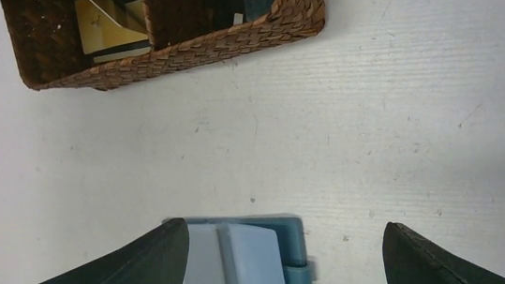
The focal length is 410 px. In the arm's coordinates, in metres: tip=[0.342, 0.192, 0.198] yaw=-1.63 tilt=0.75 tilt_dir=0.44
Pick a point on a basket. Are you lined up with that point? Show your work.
Basket: at (53, 62)
Where the gripper would land if lowered straight down: (386, 150)
Offset right in the picture ≈ -0.304 m
Offset up in the picture ≈ 0.071 m
Picture right, in the arm's axes = (cos(yaw), sin(yaw)) = (cos(-1.63), sin(-1.63)) = (-0.059, -0.998)
Picture up, in the arm's axes = (-sin(yaw), cos(yaw)) = (0.998, -0.059)
Move = offset right × picture right + offset up × picture up = -0.304 × (-0.059, -0.998) + 0.071 × (0.998, -0.059) = (0.089, 0.299) m
New position = tip + move = (0.342, 0.192) + (0.089, 0.299) = (0.431, 0.491) m
Length of the move = √(0.089² + 0.299²) = 0.312 m
Lined up (within 0.02 m)? 0.312 ≥ 0.02, so no
